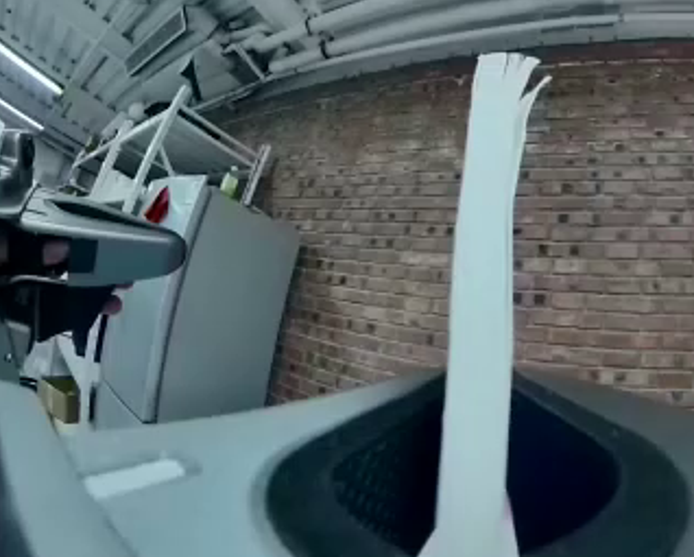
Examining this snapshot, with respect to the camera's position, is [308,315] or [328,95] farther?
[328,95]

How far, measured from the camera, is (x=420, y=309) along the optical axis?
1.226 meters

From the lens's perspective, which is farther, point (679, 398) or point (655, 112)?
point (655, 112)

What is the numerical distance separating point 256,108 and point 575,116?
213.3 centimetres

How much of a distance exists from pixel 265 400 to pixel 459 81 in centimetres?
168.8

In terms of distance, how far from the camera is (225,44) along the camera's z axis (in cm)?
194.8

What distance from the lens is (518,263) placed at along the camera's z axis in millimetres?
1022

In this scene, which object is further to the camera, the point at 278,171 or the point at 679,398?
the point at 278,171

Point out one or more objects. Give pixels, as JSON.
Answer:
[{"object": "notebook", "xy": [487, 302]}]

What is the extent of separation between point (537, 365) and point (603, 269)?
0.383 meters

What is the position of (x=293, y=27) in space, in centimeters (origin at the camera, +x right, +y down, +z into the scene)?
(-38.0, -125.7, 150.6)

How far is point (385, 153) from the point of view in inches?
58.10

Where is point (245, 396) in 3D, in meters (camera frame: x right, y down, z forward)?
(-0.429, 0.481, 1.449)

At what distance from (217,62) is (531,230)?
228.8 cm

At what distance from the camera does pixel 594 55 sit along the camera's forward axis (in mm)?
917

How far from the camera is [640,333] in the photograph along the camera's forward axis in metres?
0.743

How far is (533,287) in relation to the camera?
97.7 cm

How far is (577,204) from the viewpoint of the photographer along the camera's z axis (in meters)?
0.914
